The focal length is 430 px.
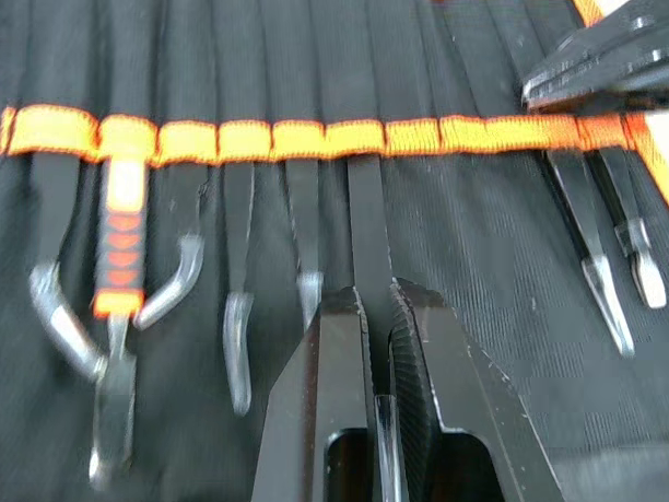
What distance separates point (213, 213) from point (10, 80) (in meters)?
0.07

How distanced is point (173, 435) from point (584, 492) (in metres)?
0.10

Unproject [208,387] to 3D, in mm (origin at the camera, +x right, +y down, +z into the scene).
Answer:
(-29, 31, 99)

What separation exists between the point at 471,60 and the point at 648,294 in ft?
0.30

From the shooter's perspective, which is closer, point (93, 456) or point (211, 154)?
point (93, 456)

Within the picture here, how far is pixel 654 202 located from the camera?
133mm

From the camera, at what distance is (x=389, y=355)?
94mm

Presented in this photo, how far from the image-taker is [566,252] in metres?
0.12

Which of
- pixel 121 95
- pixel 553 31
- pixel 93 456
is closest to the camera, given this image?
pixel 93 456

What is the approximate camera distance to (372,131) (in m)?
0.12

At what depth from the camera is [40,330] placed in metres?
0.09

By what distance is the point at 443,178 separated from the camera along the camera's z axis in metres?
0.12

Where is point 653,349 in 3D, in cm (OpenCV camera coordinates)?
(8.9, 2.7, 11.7)

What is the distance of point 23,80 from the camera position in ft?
0.37

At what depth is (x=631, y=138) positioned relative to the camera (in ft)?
0.45

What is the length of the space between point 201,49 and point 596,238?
0.426 ft

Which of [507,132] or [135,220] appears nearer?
[135,220]

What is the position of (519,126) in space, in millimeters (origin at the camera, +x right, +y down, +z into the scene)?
(58, -39, 134)

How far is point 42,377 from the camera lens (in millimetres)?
91

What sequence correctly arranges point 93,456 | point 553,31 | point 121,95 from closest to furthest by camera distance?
1. point 93,456
2. point 121,95
3. point 553,31

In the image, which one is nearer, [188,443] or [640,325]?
[188,443]

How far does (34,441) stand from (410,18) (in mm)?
157
